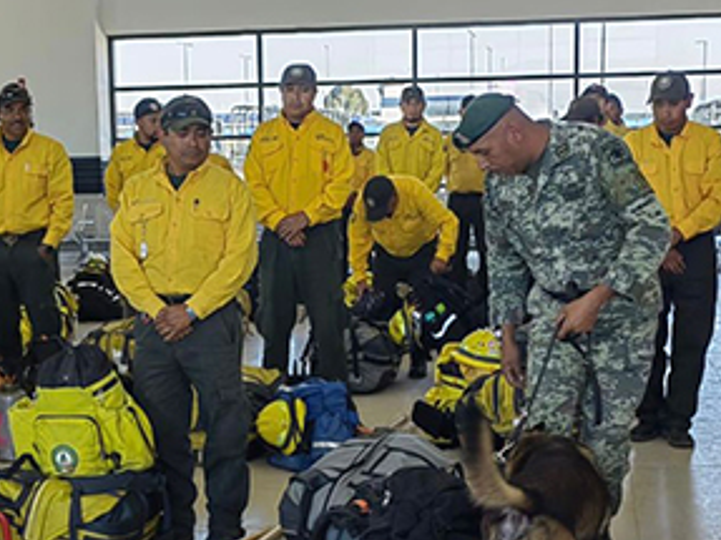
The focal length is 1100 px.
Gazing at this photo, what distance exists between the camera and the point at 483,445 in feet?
7.94

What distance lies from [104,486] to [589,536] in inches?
63.4

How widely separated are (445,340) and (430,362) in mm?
378

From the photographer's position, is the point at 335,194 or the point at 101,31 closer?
the point at 335,194

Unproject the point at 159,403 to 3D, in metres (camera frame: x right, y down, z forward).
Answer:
(-0.71, 0.47, 3.84)

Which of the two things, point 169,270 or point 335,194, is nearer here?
point 169,270

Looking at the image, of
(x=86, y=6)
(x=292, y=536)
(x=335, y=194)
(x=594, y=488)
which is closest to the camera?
(x=594, y=488)

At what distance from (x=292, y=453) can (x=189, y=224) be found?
156cm

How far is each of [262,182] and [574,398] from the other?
2.91m

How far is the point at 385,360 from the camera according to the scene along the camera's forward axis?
6529mm

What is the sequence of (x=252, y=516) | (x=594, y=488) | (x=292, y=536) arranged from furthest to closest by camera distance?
(x=252, y=516) → (x=292, y=536) → (x=594, y=488)

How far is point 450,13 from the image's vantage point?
14.7 meters

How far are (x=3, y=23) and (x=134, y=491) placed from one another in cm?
1214

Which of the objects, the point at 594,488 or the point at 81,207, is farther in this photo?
the point at 81,207

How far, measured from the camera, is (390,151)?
9.45 metres

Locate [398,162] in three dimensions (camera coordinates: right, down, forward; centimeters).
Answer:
(30, -90, 939)

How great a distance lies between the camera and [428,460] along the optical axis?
12.3 feet

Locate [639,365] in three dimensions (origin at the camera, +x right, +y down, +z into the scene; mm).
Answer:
(786, 274, 3317)

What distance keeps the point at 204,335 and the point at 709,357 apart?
468 centimetres

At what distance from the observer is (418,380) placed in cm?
687

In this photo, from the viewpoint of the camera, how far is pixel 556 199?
10.4 feet

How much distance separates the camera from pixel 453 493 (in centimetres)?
322

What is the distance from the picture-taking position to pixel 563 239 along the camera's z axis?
320 centimetres
